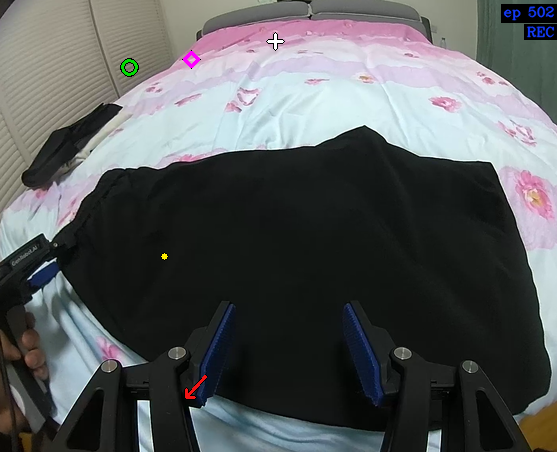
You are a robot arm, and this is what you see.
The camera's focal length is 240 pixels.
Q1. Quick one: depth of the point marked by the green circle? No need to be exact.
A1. 136 cm

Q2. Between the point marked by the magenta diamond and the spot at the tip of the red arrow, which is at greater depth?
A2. The point marked by the magenta diamond

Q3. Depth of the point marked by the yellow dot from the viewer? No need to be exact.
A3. 20 cm

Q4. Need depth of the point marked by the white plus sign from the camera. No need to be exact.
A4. 95 cm

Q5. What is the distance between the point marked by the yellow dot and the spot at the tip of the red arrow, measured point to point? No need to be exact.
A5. 16 cm

